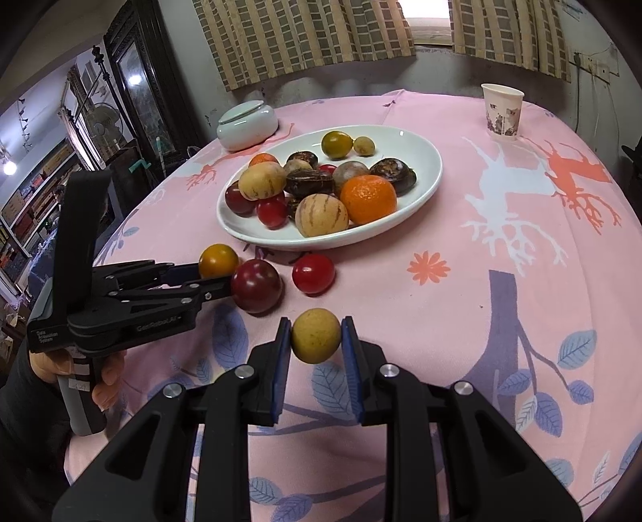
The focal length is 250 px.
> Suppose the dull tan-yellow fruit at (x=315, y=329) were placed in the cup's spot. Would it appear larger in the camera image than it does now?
no
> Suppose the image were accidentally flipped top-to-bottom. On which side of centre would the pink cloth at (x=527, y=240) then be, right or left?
right
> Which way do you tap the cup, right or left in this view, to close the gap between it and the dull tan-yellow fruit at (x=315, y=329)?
left
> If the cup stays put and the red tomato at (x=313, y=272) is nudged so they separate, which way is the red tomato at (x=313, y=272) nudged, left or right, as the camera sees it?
left
